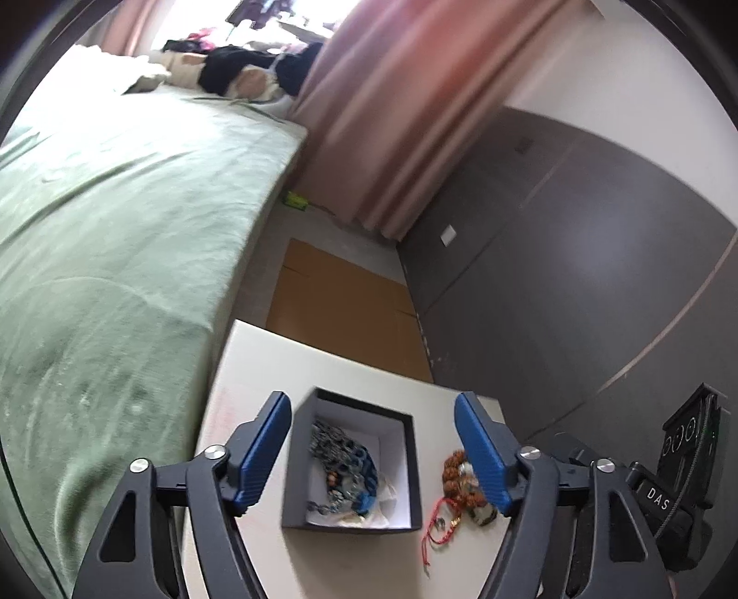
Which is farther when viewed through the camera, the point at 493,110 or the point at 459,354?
the point at 493,110

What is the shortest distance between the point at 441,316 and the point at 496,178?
0.708 meters

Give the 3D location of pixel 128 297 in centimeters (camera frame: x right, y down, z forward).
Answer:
(-25.8, -2.5, 21.9)

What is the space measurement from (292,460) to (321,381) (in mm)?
106

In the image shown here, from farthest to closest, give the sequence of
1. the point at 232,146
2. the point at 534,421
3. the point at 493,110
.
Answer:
the point at 493,110 > the point at 534,421 > the point at 232,146

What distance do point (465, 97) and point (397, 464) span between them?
5.147 feet

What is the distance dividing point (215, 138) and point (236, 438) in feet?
2.783

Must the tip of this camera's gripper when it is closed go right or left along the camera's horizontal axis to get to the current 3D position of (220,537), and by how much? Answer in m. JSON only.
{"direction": "left", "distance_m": 0.033}

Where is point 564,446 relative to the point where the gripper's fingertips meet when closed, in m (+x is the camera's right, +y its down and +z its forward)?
(0.124, 0.046, 0.007)

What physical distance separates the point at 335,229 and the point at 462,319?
0.878 metres

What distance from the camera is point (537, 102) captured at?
93.1 cm

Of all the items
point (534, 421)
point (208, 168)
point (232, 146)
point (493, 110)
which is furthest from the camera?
point (493, 110)

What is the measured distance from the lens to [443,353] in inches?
43.76

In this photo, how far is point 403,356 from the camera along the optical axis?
44.11 inches

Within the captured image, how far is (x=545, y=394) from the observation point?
672 mm

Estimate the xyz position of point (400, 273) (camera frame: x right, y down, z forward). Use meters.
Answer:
(0.163, -0.261, 1.575)

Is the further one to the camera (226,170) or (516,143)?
(516,143)

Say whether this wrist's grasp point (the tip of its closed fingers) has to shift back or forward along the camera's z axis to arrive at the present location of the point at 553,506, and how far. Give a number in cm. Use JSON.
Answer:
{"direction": "back", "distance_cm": 8.1}

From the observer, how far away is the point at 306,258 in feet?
3.969

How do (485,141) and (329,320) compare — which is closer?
(329,320)

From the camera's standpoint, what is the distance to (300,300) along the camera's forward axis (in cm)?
102.0

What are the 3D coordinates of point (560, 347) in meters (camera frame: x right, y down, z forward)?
(0.537, 0.076, 0.678)

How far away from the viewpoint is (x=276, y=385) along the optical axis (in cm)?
26.8

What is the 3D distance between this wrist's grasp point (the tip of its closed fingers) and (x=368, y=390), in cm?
20.7

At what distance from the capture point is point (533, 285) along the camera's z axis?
2.689ft

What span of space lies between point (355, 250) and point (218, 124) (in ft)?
3.140

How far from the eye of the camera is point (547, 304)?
75.6 cm
